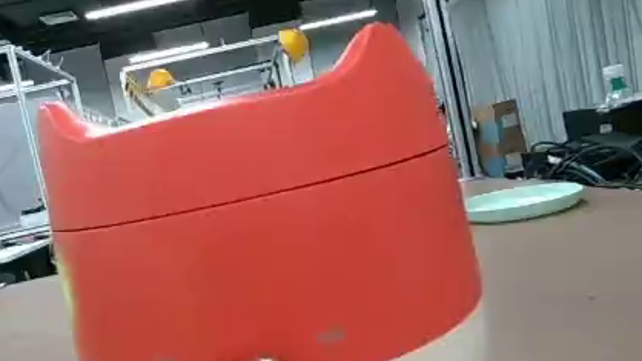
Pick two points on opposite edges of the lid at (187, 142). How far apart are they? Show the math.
True span ~ 14.6 cm
Endpoints: (45, 177), (430, 83)
Span in the image = sqrt((430 - 45)**2 + (177 - 83)**2) = 396 px
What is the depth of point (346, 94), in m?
0.186
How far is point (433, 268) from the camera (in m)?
0.202
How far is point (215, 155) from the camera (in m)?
0.181
